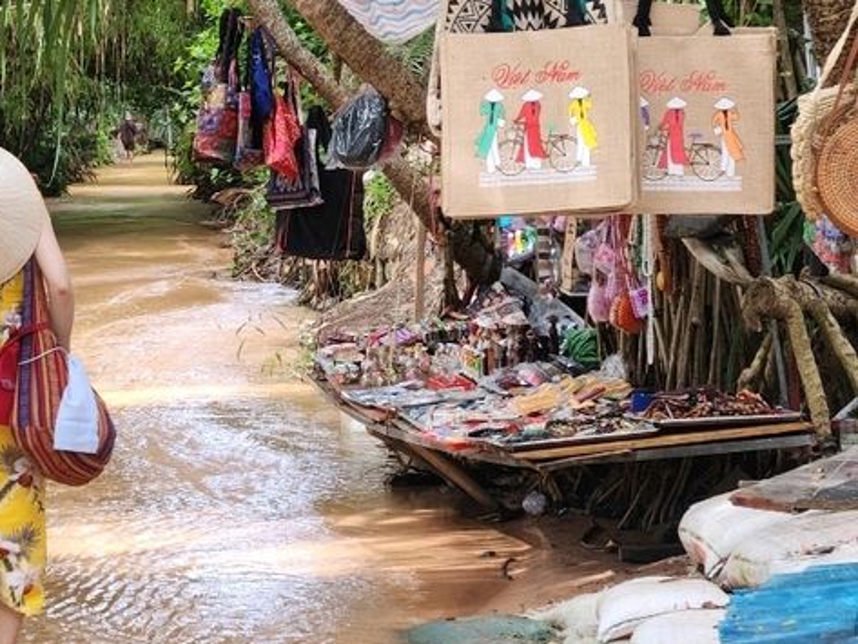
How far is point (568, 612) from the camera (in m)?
4.910
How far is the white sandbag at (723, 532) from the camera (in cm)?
456.6
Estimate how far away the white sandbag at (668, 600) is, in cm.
446.9
